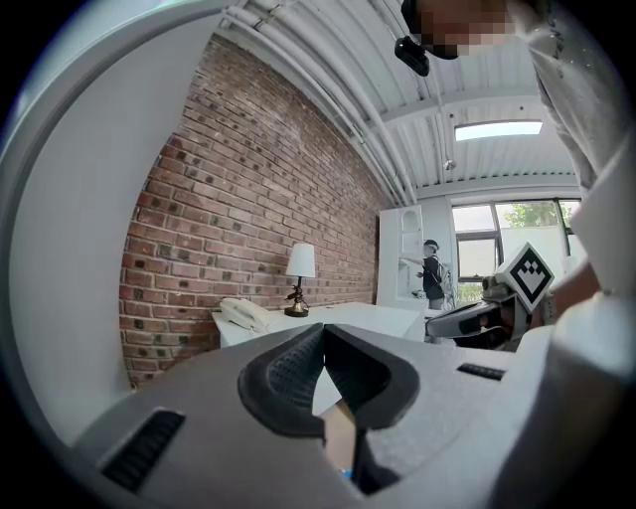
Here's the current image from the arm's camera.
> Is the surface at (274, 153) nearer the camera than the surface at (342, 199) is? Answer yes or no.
Yes.
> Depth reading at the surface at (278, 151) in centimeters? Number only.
81.9
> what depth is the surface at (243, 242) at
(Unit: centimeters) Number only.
67.6
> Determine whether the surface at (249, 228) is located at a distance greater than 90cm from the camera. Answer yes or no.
No.
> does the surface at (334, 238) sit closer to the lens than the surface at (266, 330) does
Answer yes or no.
No.
